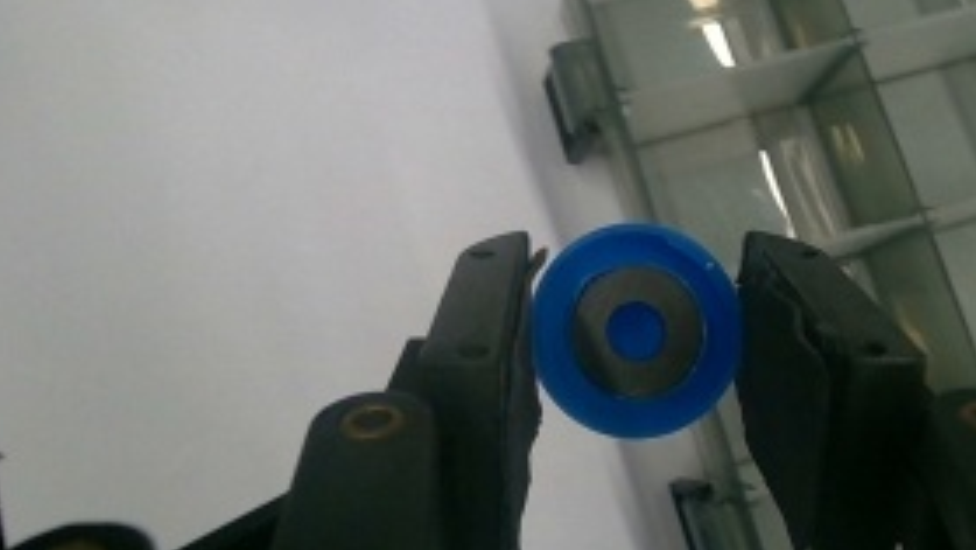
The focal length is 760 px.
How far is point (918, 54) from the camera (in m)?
0.217
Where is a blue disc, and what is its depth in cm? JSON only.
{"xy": [638, 334], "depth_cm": 8.7}
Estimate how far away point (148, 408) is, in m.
0.204
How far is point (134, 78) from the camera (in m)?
0.221
